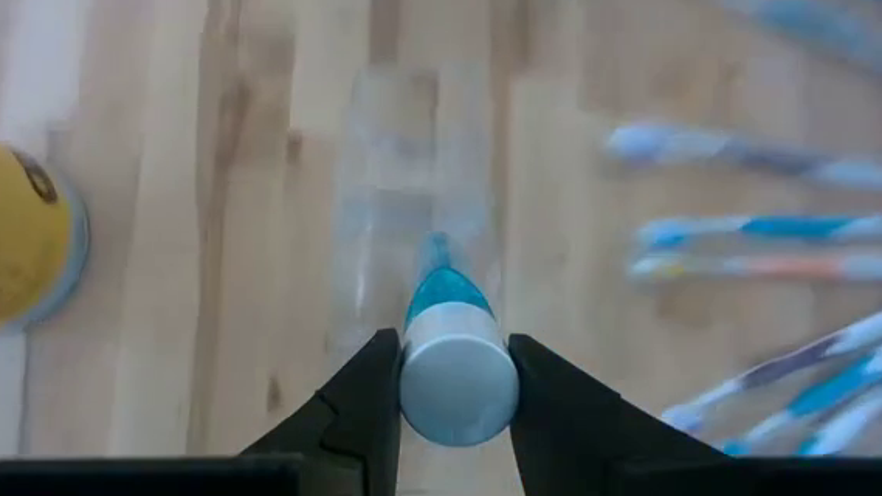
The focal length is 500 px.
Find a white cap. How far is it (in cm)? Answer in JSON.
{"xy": [451, 355], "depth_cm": 9.1}
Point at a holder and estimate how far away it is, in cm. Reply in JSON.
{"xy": [409, 185], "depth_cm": 30.5}
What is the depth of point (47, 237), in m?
0.257
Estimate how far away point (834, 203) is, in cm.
30.2
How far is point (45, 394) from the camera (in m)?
0.287
